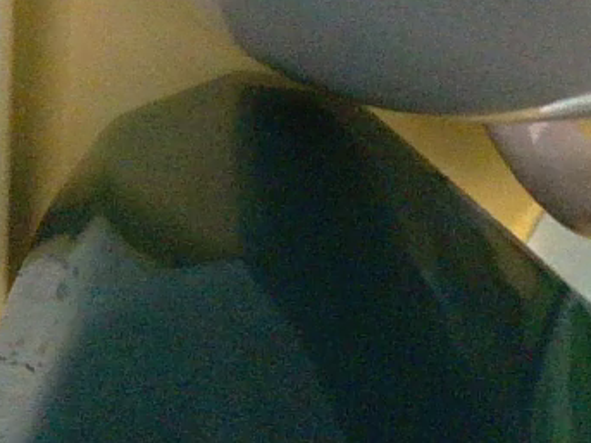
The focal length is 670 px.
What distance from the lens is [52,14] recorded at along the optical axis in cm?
11.6

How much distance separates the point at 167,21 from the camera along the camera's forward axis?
0.121m

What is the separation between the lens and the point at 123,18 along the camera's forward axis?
0.119 metres

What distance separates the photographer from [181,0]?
0.120 m

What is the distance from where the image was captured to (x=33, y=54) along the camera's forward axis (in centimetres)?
11.8

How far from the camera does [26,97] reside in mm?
120

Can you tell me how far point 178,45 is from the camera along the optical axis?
12.2cm

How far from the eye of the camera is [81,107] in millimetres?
123

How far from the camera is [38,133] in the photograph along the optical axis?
0.405 ft
